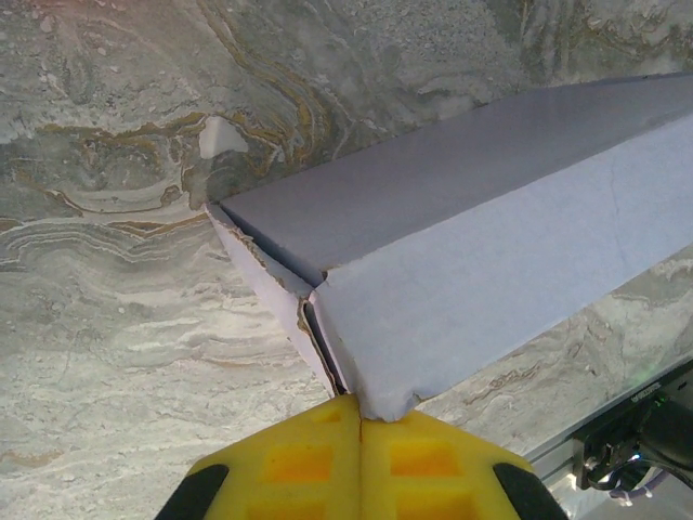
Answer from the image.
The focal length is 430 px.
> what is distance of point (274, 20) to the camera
around 18.9 centimetres
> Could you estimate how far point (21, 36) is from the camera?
around 15.3 centimetres
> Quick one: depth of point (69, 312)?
around 18.2 centimetres
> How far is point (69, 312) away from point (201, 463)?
around 15.4 centimetres
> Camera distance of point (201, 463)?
around 6.5 centimetres
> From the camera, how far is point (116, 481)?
around 21.0 centimetres
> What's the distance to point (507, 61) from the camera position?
around 25.2 centimetres
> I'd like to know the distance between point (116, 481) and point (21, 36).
around 20.0 centimetres
